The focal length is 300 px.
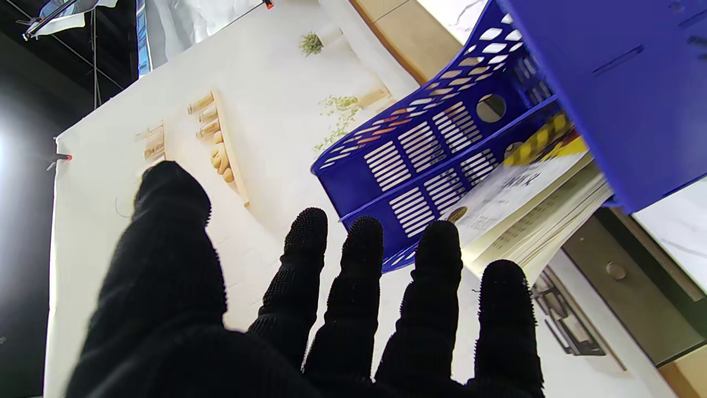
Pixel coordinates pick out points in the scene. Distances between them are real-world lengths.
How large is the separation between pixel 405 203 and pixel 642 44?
0.30 meters

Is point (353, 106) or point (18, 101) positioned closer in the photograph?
point (353, 106)

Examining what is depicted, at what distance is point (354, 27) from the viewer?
2.849ft

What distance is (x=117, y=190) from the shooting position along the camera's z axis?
2.939 feet

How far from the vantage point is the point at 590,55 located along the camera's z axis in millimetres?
169

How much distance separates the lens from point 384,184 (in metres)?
0.45

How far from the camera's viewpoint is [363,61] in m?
0.81

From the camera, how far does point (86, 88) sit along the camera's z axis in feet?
10.80

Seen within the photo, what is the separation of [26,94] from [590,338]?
156.00 inches

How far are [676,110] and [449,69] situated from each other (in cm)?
17.3

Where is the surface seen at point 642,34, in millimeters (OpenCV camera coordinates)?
(169, -97, 165)

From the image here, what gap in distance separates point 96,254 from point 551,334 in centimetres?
105.9

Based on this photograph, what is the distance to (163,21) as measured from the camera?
7.493ft

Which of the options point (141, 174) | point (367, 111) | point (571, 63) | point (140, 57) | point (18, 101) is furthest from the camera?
point (18, 101)

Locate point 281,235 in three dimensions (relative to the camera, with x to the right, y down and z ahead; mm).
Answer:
(-133, 59, 668)

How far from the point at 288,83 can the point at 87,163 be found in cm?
72.6

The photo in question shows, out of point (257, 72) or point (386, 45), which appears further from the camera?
point (257, 72)

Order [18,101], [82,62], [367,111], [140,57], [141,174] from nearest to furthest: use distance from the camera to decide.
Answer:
[367,111] → [141,174] → [140,57] → [18,101] → [82,62]

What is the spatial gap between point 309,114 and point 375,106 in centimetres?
17.5

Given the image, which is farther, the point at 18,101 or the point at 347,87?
the point at 18,101

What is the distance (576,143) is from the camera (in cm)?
22.4

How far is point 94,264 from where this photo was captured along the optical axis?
2.666 feet

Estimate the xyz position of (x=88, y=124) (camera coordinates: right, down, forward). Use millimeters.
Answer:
(-899, -301, 1058)
